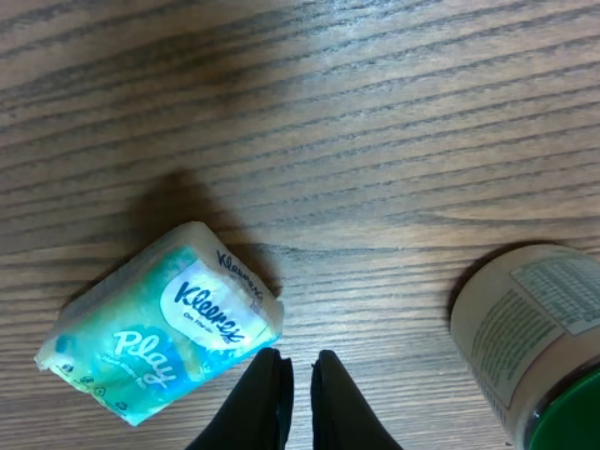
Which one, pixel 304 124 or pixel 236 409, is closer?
pixel 236 409

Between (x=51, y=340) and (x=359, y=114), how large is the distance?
132 millimetres

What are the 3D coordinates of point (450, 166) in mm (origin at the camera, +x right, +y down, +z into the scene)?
(56, -21, 150)

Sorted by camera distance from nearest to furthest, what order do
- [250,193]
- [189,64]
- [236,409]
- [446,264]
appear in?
[236,409], [189,64], [250,193], [446,264]

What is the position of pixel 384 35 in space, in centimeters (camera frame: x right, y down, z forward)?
(2.7, -6.0, 12.9)

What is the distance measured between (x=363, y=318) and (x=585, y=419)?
86 mm

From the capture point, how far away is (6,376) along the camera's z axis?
176 mm

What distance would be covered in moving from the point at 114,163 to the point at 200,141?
0.102 ft

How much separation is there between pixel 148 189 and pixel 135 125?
0.89 inches

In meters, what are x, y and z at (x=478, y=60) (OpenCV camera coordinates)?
(0.059, -0.054, 0.135)

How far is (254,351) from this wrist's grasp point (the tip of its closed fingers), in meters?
0.057

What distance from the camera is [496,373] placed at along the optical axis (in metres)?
0.139

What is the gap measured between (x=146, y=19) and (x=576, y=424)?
167 mm

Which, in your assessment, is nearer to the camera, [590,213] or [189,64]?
[189,64]

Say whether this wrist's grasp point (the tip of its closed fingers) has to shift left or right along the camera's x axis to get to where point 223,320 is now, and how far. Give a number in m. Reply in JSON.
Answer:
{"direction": "left", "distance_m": 0.024}

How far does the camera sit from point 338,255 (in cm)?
16.3

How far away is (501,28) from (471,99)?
0.023 m

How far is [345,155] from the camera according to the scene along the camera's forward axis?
145mm

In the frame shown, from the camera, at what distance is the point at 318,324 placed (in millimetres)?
177

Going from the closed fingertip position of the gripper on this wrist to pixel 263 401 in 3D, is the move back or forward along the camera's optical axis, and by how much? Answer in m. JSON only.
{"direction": "back", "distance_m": 0.027}

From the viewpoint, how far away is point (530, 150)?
0.492 feet

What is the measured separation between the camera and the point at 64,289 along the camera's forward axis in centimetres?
15.9

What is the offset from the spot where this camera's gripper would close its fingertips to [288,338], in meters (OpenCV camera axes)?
(-0.003, 0.016, 0.084)

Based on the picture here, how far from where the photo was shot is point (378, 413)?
204mm

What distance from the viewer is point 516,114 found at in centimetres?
14.4

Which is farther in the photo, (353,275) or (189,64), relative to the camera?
(353,275)

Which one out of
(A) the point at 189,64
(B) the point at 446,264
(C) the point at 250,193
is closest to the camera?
(A) the point at 189,64
